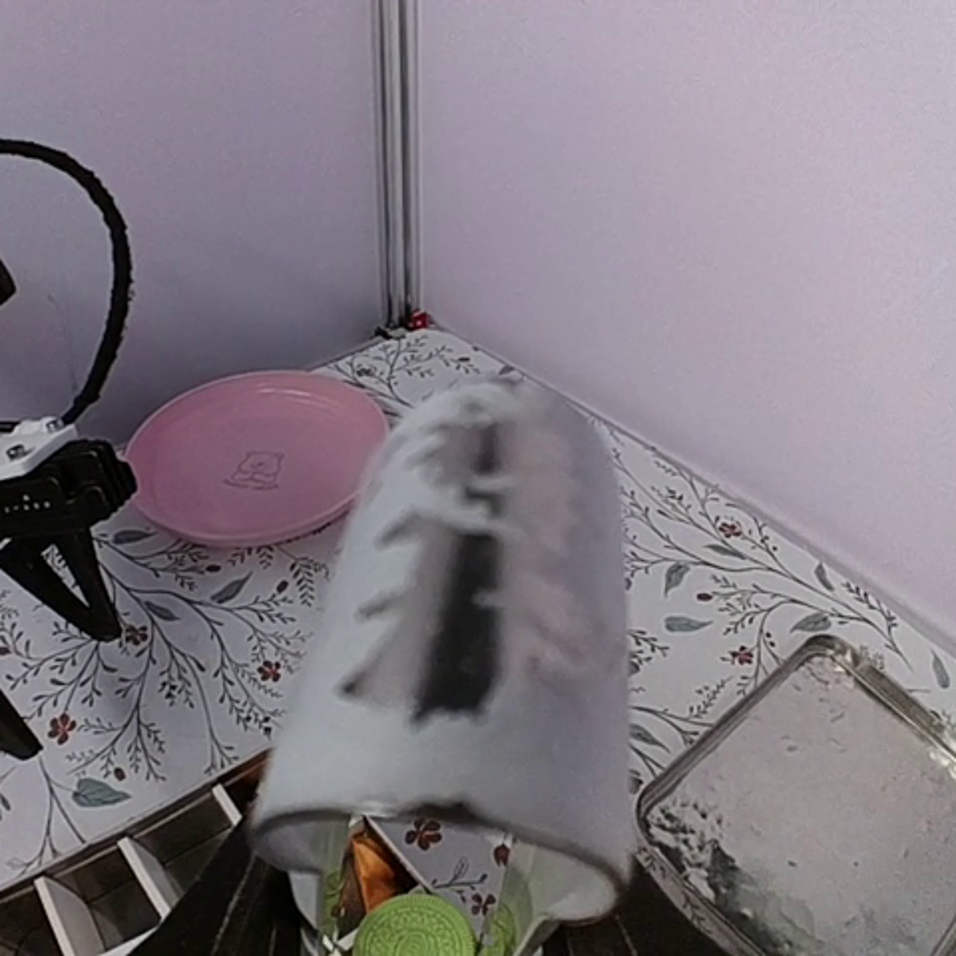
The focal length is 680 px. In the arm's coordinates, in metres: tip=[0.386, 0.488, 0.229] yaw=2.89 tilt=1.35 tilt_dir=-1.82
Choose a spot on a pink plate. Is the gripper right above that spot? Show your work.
Pink plate: pixel (257, 457)
Going straight down, the gripper lands at: (417, 820)
Error right in the image ≈ -0.118 m
Error up in the image ≈ 0.368 m
Image right, in the arm's axes = (cos(yaw), sin(yaw)) = (cos(2.89), sin(2.89)) = (-0.969, 0.249)
Image up, in the arm's axes = (-sin(yaw), cos(yaw)) = (-0.249, -0.969)
Move = error right × image right + error up × image up = -0.118 × (-0.969, 0.249) + 0.368 × (-0.249, -0.969) = (0.023, -0.386) m
Target = tip + move = (0.386, 0.488) + (0.023, -0.386) = (0.409, 0.102) m
Length of the move = √(0.023² + (-0.386)²) = 0.387 m
Lined up (within 0.02 m)? 0.387 ≥ 0.02, so no
